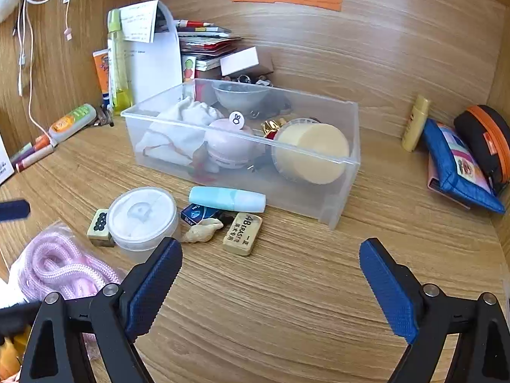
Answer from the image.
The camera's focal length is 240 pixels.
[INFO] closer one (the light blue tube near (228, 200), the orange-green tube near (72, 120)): the light blue tube
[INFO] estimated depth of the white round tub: 0.169 metres
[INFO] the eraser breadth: 0.025 metres
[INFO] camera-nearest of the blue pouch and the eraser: the eraser
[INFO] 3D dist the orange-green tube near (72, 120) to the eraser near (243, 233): 0.401 metres
